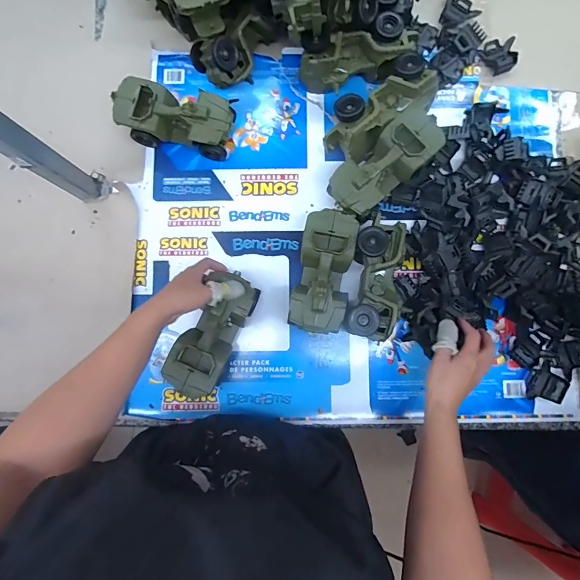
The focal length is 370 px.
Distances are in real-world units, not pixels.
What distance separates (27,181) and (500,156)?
30.01 inches

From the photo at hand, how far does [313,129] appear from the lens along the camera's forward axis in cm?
60.7

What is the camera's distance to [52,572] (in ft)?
0.639

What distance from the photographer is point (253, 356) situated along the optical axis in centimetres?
58.1

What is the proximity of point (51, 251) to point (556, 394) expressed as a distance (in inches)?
32.89

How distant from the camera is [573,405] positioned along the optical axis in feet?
1.814

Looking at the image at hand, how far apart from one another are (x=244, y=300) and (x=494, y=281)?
0.384 m

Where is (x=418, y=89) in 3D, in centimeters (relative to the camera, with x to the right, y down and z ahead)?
(18.7, -29.1, 52.4)

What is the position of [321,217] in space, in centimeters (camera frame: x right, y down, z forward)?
(4.6, -10.4, 52.7)

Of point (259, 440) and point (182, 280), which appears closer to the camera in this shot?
point (259, 440)

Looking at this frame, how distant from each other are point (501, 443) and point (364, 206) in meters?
0.494

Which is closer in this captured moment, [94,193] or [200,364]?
[200,364]

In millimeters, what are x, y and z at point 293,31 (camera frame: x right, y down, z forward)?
(6, -352, 493)

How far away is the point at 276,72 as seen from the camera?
62.0cm

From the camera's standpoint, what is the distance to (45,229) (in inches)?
23.97

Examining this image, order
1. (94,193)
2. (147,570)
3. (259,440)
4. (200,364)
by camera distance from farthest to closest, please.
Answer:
(94,193) → (200,364) → (259,440) → (147,570)

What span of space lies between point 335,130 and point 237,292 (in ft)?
0.928

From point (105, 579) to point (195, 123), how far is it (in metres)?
0.529

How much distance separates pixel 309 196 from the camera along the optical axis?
601 millimetres

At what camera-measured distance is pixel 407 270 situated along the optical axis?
58.4 centimetres

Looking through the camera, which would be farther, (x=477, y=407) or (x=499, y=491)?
(x=499, y=491)

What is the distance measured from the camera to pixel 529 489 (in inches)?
23.36

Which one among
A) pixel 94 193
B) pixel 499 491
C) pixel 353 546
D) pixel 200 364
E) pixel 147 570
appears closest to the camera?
pixel 147 570
